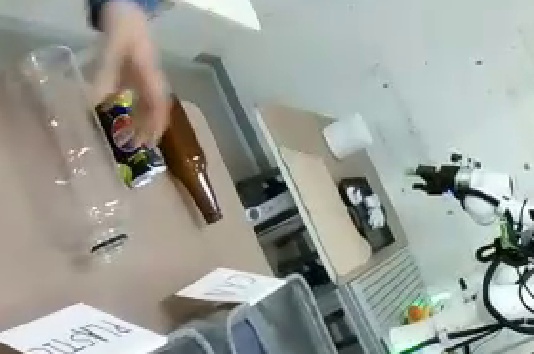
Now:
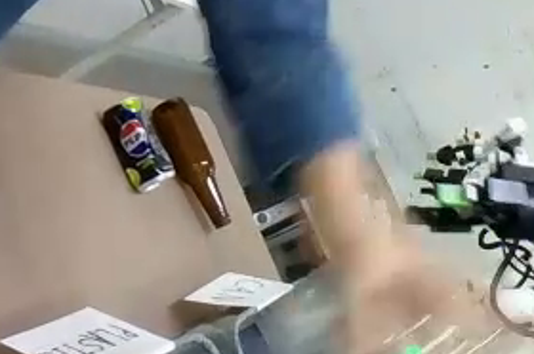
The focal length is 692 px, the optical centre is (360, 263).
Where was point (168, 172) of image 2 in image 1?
[160, 167]
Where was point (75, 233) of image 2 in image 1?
[67, 228]
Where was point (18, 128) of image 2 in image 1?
[9, 123]
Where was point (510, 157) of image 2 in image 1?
moved
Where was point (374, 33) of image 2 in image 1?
[367, 29]
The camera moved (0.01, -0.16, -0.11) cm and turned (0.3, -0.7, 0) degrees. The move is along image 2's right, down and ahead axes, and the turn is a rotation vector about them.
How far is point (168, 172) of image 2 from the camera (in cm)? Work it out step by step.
Match in image 1: (160, 167)
Lens distortion: too large to triangulate
Depth ~ 82.8 cm
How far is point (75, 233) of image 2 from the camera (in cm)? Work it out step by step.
Match in image 1: (67, 228)
Lens distortion: too large to triangulate
Depth ~ 68.7 cm
